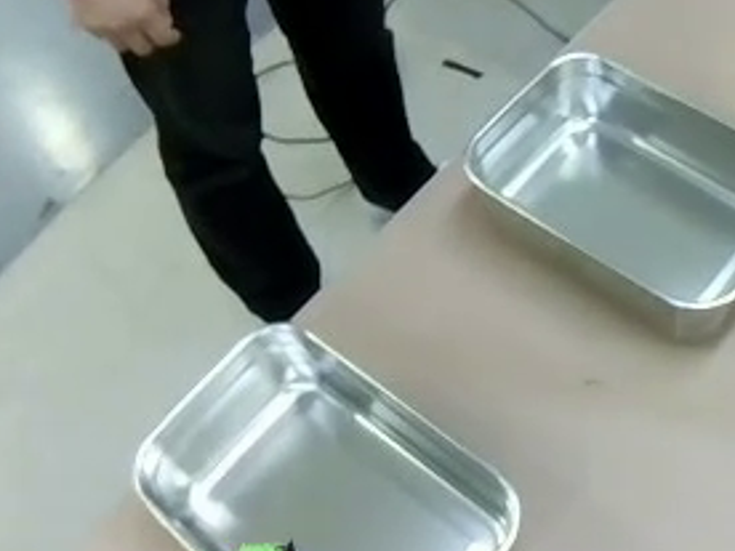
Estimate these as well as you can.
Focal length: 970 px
Question: How much distance separates the camera from point (46, 147), in metres? Digits only.
Answer: 2.09

Question: depth from camera for point (86, 200)
Give it in metres. Digits only.
Answer: 1.98

Question: please estimate depth for point (38, 259)
Give it in metres. Digits only.
Answer: 1.93

Question: what depth is point (179, 533) at
Give it in metres. Digits only.
Answer: 0.48

Question: Which lies at a shorter distance from the camera: point (419, 118) or point (203, 475)?
Answer: point (203, 475)

Question: What distance separates point (416, 3) from the camera, in metres? Digits only.
Answer: 2.07

Question: If you stretched a string from point (38, 259) straight to point (203, 475), how long would it be, in metres? Digits only.
Answer: 1.52

